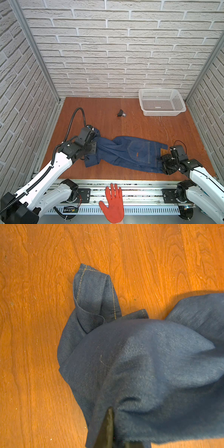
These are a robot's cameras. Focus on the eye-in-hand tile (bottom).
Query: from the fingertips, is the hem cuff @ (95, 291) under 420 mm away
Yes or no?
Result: yes
